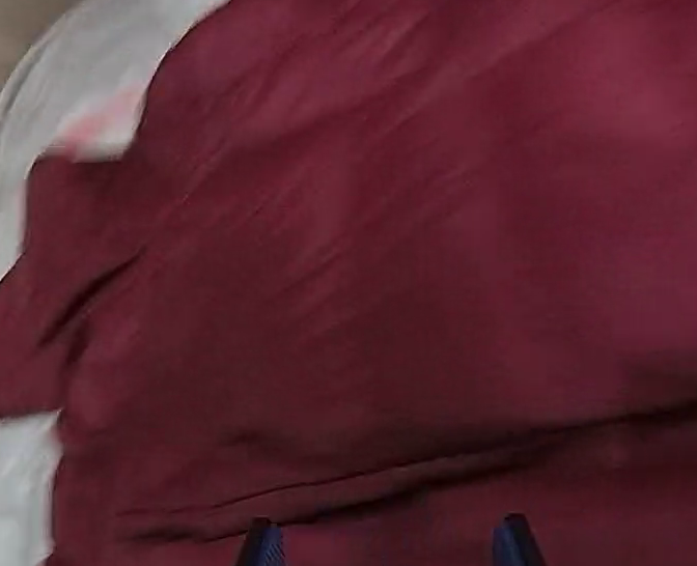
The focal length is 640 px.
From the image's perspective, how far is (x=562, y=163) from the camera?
0.175 m

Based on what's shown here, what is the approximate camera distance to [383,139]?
0.763 ft

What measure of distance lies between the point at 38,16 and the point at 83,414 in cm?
47.6

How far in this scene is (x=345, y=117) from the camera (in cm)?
25.7

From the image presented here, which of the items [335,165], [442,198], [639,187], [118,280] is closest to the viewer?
[639,187]

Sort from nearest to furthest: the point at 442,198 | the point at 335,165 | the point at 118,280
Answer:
the point at 442,198, the point at 335,165, the point at 118,280

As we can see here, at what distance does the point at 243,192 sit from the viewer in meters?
0.283

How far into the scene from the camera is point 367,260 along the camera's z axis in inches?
8.31

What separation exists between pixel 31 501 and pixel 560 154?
1.261 feet

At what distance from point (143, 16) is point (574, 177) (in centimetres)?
50.3

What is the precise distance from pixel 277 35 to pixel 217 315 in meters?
0.169

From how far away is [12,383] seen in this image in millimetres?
421

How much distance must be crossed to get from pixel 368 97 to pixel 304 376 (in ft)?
0.390

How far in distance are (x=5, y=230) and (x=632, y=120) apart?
1.981 ft

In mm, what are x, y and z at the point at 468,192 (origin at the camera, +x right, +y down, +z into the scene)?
(36, -28, 194)

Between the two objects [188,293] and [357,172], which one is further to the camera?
[188,293]

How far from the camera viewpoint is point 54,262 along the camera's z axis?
0.405 metres

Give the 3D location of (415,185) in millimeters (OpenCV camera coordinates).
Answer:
(22, -33, 211)

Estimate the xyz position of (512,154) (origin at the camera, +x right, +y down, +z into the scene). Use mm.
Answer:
(49, -40, 189)

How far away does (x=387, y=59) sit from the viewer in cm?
26.2

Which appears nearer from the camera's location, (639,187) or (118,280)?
(639,187)

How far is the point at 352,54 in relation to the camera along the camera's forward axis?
28.2 cm
